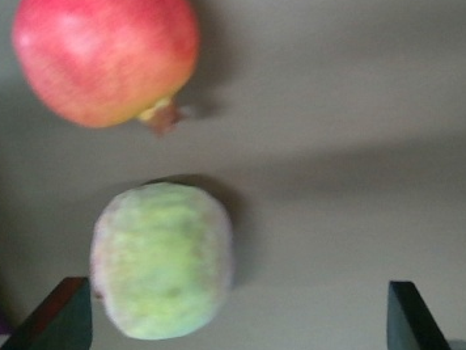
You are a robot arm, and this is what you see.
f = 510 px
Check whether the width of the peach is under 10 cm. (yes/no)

yes

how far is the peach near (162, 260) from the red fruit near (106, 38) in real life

Approximately 10.6 cm.

